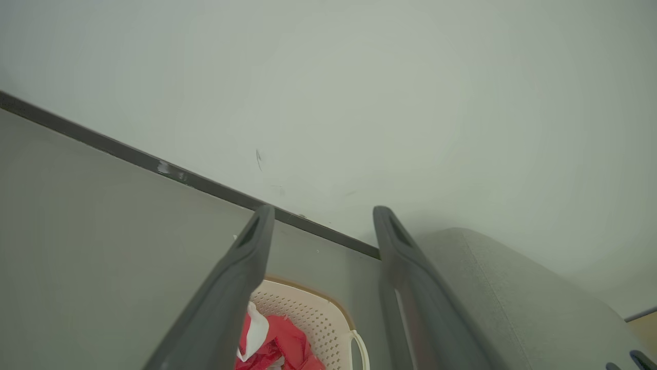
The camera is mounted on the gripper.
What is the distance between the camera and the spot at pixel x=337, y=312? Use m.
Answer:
0.48 meters, roughly.
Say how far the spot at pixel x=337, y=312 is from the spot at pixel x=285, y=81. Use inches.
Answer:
My estimate is 19 inches.
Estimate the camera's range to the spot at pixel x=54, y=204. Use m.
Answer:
The depth is 0.46 meters.
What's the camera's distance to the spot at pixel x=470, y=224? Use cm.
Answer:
Approximately 77 centimeters.
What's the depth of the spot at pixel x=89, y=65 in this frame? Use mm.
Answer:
The depth is 478 millimeters.
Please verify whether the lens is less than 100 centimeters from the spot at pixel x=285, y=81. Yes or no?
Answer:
yes
